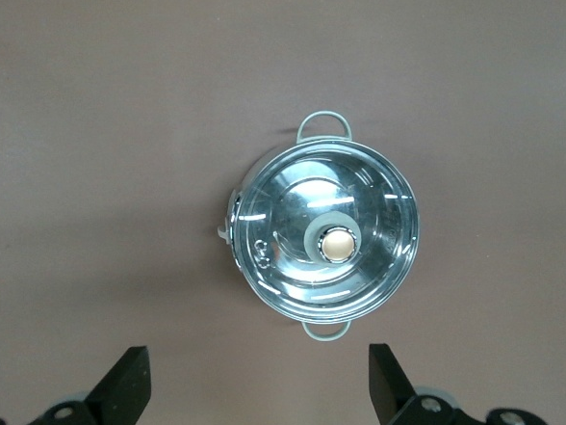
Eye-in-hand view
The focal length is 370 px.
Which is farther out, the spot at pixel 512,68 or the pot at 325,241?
The spot at pixel 512,68 is the more distant one.
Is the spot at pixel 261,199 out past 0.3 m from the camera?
yes
